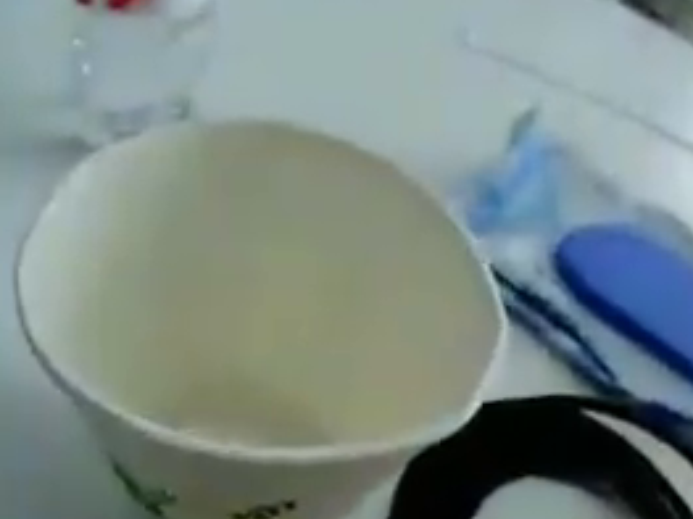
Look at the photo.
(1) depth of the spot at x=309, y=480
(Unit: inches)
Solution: It's 2.6 inches away.
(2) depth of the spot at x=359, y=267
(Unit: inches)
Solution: It's 4.2 inches away.
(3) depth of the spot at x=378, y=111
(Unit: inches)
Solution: It's 11.4 inches away.
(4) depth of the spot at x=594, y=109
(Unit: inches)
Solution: It's 15.1 inches away.
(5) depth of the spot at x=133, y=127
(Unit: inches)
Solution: It's 8.6 inches away.
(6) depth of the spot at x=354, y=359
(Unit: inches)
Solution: It's 4.4 inches away.
